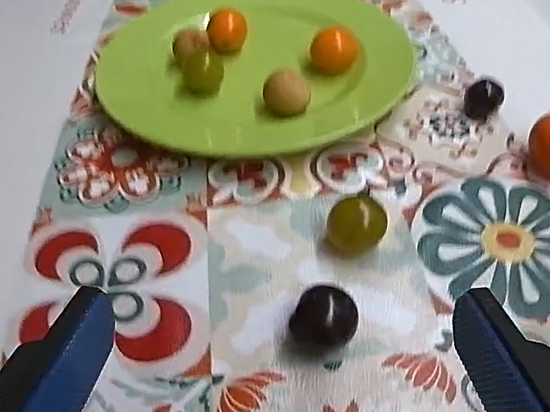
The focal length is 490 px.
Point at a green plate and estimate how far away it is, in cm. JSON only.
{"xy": [141, 90], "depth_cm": 30.2}
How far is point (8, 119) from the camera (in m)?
0.309
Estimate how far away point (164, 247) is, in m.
0.229
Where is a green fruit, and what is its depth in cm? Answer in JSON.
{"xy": [357, 218], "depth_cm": 21.3}
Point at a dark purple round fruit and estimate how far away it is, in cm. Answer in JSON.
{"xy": [326, 315], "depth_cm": 18.0}
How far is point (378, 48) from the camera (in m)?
0.328
